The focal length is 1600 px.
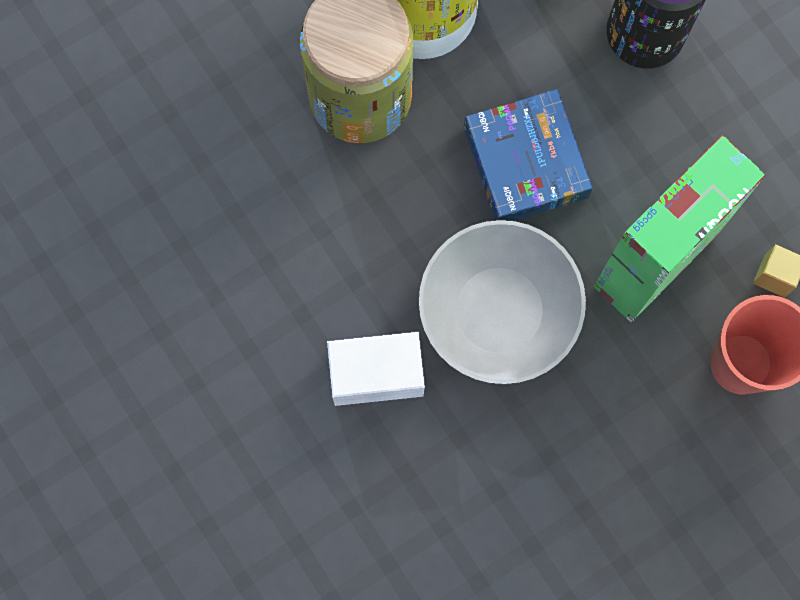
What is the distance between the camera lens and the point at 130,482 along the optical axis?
119.1cm

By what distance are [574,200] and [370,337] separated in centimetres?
19.7

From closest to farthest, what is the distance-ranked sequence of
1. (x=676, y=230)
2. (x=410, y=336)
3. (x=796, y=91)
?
(x=676, y=230) < (x=410, y=336) < (x=796, y=91)

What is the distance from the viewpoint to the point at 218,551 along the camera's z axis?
1181 mm

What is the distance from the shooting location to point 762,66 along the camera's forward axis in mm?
1257

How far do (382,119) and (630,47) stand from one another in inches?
7.85

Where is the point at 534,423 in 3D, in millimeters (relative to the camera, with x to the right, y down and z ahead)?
(101, 93, 1200)

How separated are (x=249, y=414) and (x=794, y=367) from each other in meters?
0.401

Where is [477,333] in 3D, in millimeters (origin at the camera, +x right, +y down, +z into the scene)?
(59, 25, 1210)

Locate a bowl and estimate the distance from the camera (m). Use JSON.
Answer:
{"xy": [502, 302], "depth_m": 1.215}

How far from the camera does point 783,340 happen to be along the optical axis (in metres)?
1.172

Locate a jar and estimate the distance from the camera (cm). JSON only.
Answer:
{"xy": [358, 67], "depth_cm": 110.8}

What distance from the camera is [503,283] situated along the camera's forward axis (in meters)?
1.218

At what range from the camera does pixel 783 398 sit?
1.205 meters

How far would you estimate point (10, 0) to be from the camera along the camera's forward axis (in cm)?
126.7

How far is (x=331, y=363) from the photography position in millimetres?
1161

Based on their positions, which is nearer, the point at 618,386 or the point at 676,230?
the point at 676,230

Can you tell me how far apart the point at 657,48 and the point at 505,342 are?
25.0cm

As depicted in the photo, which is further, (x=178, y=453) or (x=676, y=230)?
(x=178, y=453)
